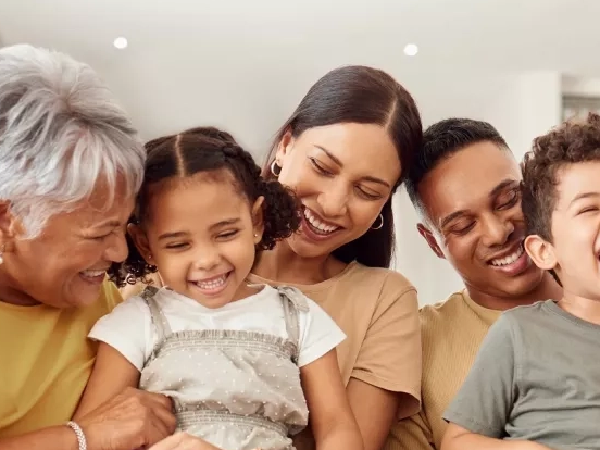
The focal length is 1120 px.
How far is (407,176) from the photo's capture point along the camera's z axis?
7.53 feet

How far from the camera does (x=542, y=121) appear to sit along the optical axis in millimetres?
9207

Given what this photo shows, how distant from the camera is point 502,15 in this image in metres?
7.33

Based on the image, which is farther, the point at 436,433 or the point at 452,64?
the point at 452,64

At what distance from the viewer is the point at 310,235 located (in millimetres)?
2118

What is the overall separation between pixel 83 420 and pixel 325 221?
0.61 m

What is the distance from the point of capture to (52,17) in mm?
7832

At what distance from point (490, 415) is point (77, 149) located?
29.9 inches

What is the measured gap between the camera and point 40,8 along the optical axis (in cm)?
759

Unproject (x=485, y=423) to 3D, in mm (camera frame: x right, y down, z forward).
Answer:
(297, 318, 1770)

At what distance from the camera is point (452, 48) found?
27.4 feet

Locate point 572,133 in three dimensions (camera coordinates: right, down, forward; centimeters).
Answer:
(45, -15, 183)

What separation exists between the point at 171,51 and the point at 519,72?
286cm

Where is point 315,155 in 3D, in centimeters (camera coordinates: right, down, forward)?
(3, -13, 213)

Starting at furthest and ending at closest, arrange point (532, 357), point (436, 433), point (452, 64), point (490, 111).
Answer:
point (490, 111), point (452, 64), point (436, 433), point (532, 357)

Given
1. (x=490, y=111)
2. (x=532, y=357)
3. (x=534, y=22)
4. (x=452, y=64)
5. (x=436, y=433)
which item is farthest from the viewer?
(x=490, y=111)

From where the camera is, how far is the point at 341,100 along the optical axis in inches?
84.4

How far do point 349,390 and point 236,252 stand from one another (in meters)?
0.38

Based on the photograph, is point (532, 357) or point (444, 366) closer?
point (532, 357)

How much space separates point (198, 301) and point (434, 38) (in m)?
6.43

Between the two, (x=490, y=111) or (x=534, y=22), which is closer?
(x=534, y=22)

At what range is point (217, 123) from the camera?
10978 mm

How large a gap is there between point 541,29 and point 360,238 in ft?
19.0
